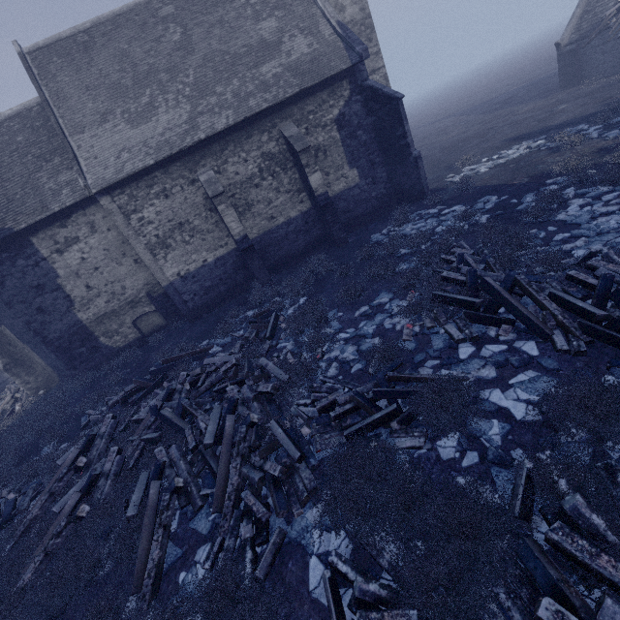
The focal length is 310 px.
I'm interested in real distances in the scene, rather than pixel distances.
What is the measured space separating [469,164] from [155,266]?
17.9m

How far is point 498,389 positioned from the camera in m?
5.31

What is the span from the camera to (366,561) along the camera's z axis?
414 cm

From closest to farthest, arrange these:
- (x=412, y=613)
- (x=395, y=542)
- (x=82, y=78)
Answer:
(x=412, y=613) → (x=395, y=542) → (x=82, y=78)

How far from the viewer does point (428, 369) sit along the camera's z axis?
6.33 meters

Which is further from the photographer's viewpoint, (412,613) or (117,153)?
(117,153)

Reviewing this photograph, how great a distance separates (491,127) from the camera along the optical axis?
24000 millimetres

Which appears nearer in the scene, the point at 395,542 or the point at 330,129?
the point at 395,542

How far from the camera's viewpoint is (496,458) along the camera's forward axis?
4430mm

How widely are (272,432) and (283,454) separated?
70 centimetres

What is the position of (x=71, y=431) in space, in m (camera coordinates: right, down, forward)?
(-8.80, 4.48, 11.43)

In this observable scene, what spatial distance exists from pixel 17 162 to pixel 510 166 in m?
22.3

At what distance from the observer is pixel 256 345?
10.3 metres

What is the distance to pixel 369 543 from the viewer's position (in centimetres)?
416

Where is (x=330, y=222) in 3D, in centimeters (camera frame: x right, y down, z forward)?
(101, -426, 1507)

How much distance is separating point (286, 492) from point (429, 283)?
6.33 metres

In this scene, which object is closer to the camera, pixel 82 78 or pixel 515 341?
pixel 515 341

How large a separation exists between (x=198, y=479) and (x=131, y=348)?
38.7 feet

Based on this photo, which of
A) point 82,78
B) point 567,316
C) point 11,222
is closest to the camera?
point 567,316

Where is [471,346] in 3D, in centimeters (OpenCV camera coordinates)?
(331, 75, 637)

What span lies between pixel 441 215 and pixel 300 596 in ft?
43.9

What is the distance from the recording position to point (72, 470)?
8.11 metres

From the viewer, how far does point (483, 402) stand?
17.2 feet
